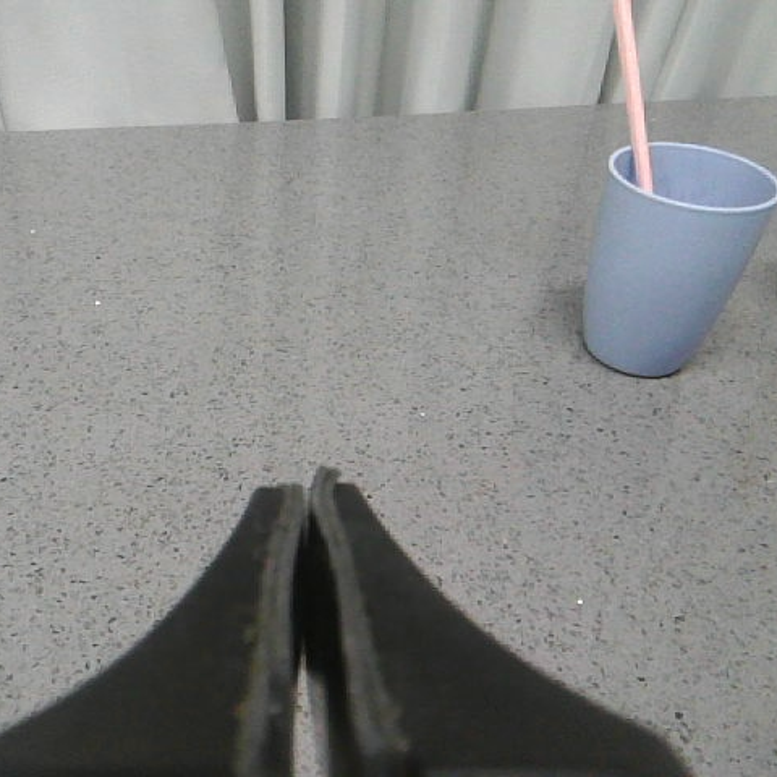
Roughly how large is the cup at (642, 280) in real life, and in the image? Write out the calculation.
Actual span ≈ 12.0 cm
Edge pixels: (602, 360), (710, 148)
Apparent span = √((710 − 602)² + (360 − 148)²) = 238 px
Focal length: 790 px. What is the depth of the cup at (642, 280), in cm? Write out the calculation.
Depth = focal length × actual span ÷ apparent span = 790 × 12.0 ÷ 238 = 39.8 cm
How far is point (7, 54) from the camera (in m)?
0.644
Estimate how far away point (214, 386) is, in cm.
40.9
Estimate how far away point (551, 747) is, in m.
0.060
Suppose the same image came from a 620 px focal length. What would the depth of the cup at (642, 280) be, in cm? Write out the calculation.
Depth = focal length × actual span ÷ apparent span = 620 × 12.0 ÷ 238 = 31.3 cm
